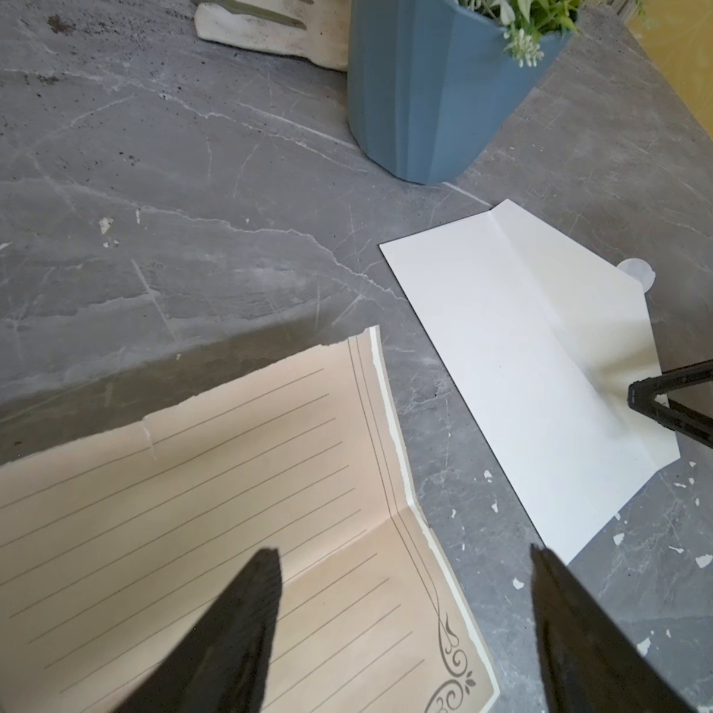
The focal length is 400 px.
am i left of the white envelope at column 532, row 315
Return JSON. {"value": true}
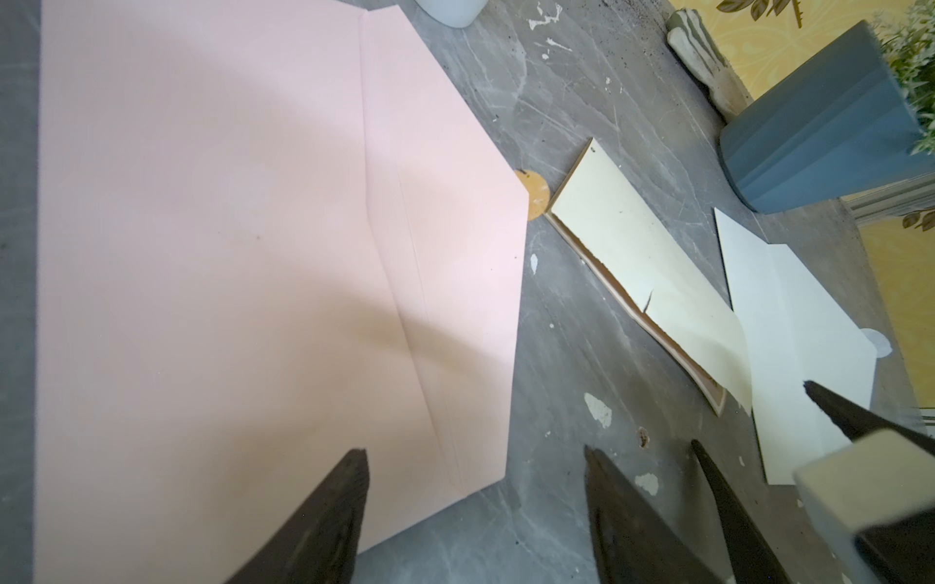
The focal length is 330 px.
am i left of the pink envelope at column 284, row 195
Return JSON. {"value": false}
